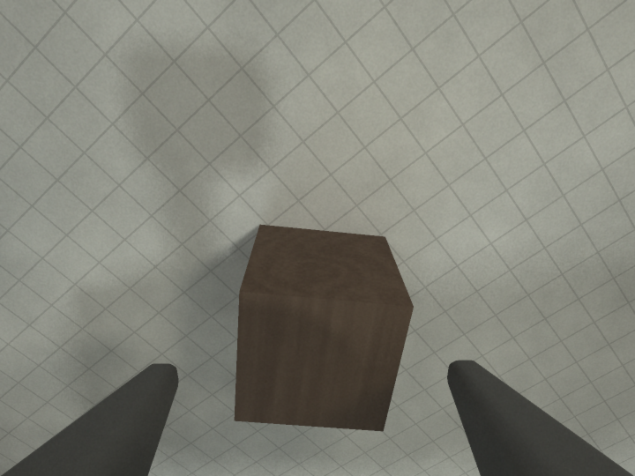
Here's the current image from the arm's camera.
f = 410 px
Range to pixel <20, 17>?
11.2 centimetres.
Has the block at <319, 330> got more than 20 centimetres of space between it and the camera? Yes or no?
No.
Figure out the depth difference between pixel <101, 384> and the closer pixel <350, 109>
4.2 centimetres.
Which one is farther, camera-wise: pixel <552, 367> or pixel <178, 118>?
Pixel <552, 367>.
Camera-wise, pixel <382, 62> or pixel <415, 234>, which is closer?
Pixel <382, 62>.
